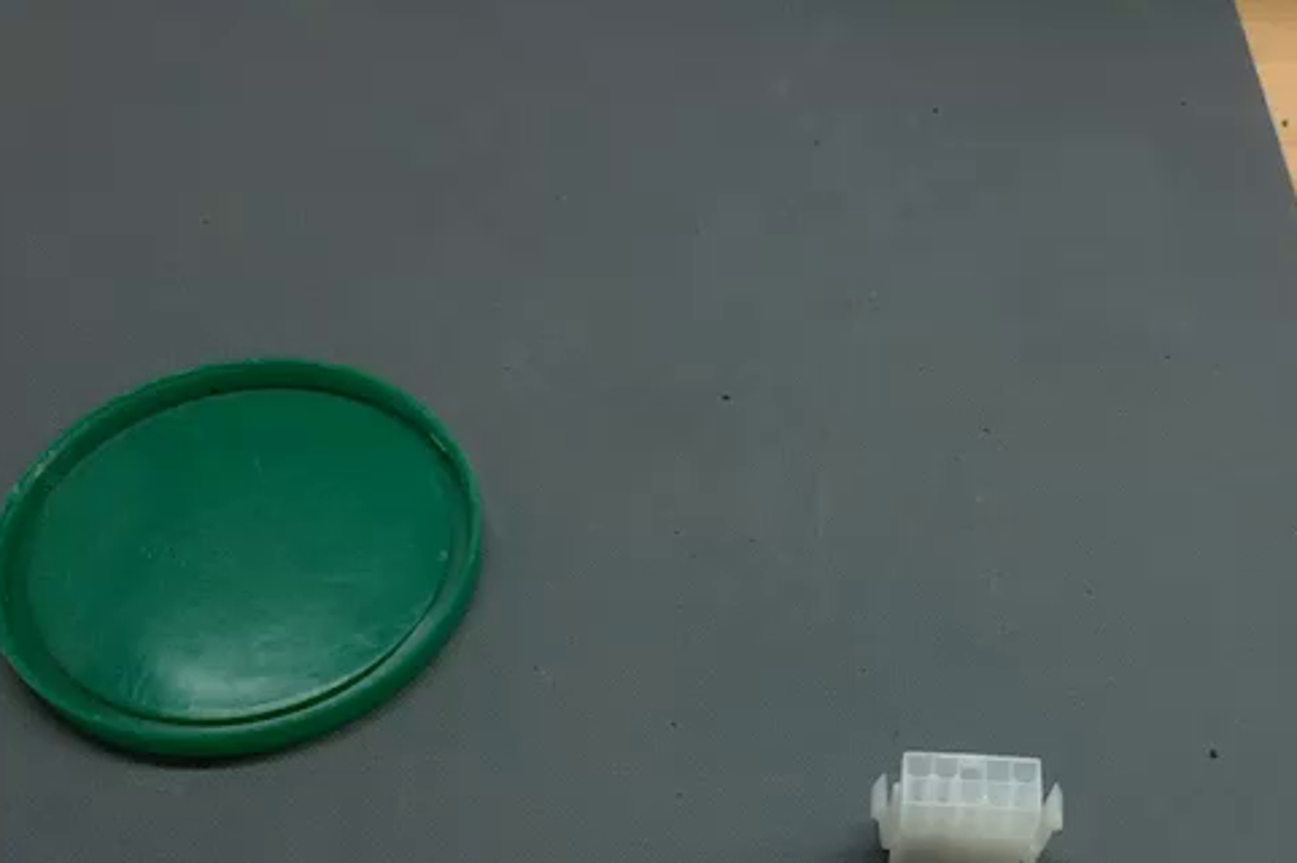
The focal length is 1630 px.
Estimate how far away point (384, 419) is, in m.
0.323
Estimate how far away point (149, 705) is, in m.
0.283
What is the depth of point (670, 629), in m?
0.301
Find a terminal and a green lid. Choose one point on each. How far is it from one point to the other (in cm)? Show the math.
Terminal: pixel (969, 813), depth ≈ 25.9 cm
Green lid: pixel (235, 548), depth ≈ 30.3 cm
Difference in the image plane ≈ 13.8 cm
Depth difference = 30.3 − 25.9 = 4.4 cm
Distance = √(difference in the image plane² + depth difference²) = √(13.8² + 4.4²) = 14.5 cm
